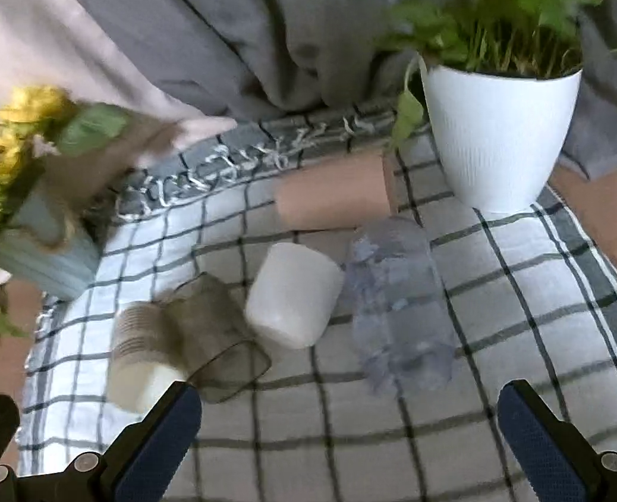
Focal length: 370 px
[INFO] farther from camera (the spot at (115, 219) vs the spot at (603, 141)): The spot at (115, 219).
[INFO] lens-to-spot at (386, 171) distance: 0.308 meters.
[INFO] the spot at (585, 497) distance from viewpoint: 0.044 meters.
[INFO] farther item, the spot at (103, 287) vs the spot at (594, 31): The spot at (103, 287).
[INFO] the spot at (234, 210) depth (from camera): 0.430 meters.
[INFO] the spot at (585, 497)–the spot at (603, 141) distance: 0.388 meters.
